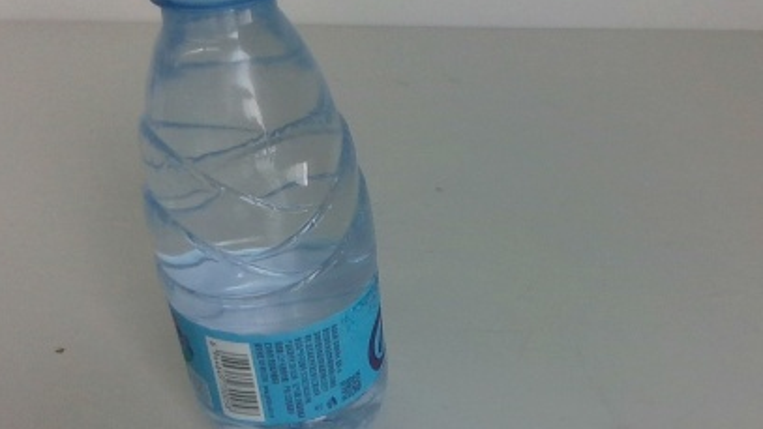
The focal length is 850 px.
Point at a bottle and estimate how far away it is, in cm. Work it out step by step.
Location: (257, 188)
Edge pixels: (149, 223), (366, 192)
Size in the image = sqrt((366 - 149)**2 + (223 - 192)**2) = 219 px
True size ~ 6.2 cm
Depth = focal length * true size / size in the image = 850 * 6.2 / 219 = 24.1 cm
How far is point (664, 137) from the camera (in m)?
0.47
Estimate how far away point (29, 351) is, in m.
0.33
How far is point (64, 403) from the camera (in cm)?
30.7
